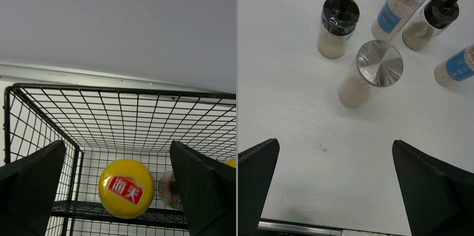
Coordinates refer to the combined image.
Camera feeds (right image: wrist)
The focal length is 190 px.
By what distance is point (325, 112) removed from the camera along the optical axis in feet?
1.25

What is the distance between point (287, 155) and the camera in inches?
13.67

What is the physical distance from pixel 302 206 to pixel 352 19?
1.097 feet

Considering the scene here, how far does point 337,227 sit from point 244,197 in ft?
1.01

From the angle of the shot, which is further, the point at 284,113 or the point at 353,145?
the point at 353,145

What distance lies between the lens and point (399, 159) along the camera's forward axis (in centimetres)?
13.6

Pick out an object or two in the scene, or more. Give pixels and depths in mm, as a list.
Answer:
- end blue-labelled jar [470,61]: 381 mm

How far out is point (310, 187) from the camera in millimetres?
349

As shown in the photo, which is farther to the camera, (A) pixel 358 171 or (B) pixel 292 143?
(A) pixel 358 171

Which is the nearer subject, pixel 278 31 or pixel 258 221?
pixel 258 221

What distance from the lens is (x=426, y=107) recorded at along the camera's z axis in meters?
0.45

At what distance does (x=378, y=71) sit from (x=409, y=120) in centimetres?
20.5

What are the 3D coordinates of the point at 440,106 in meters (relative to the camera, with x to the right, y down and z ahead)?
(0.197, -0.026, 0.460)

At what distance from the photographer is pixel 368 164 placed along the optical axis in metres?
0.39

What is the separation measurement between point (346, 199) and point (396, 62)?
0.860 feet

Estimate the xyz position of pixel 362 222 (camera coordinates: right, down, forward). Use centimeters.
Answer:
(1.4, 20.0, 36.5)

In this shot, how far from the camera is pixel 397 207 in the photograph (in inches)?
15.30

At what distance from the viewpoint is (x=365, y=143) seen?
393 millimetres
